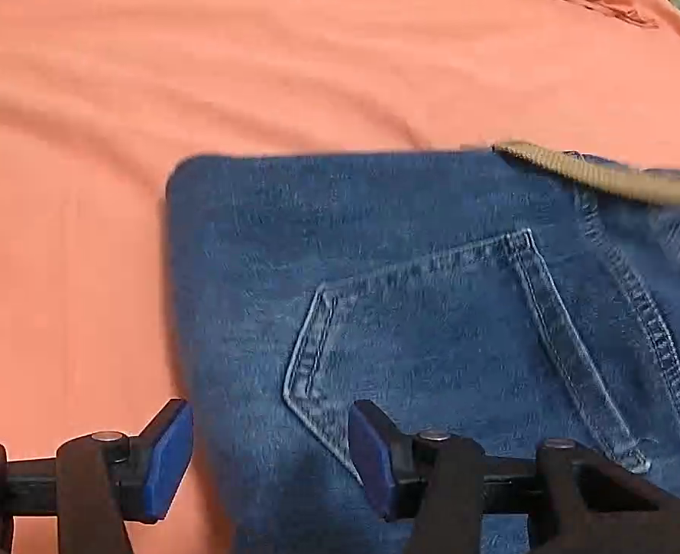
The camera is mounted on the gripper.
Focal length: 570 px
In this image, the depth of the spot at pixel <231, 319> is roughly eight inches.
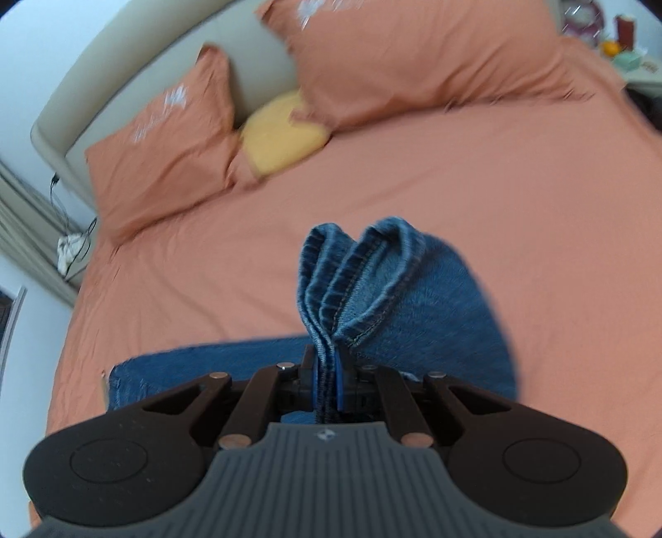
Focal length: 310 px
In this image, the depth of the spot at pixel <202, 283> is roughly twenty-seven inches.
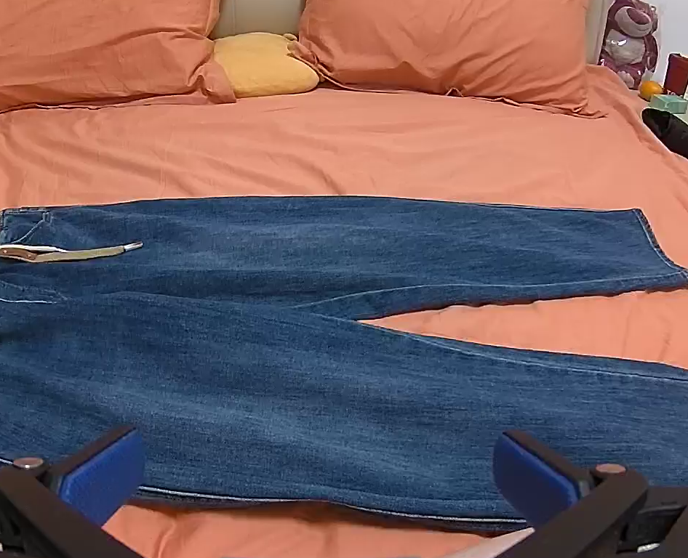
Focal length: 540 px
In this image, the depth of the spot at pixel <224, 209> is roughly twenty-six inches.
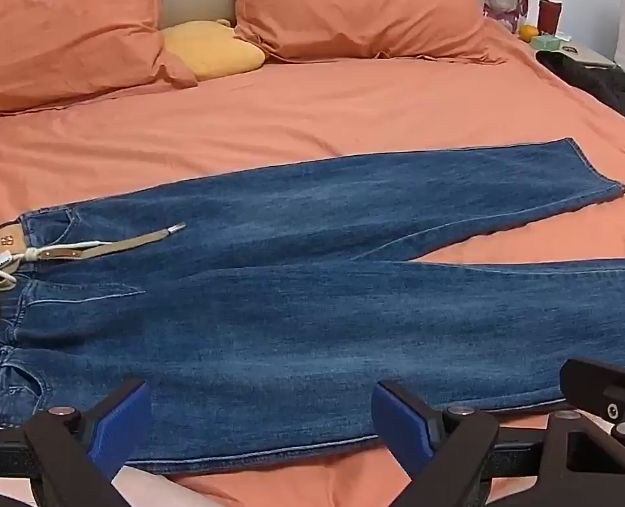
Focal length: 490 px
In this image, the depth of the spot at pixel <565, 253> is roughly twenty-two inches.
